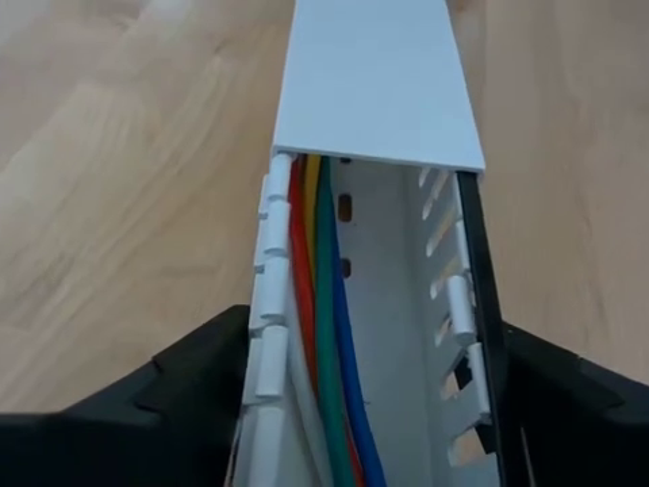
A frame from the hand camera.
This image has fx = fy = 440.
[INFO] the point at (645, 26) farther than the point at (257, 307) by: 189 millimeters
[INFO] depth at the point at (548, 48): 243 millimeters
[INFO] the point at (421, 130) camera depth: 105 millimeters
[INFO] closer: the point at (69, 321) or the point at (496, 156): the point at (69, 321)
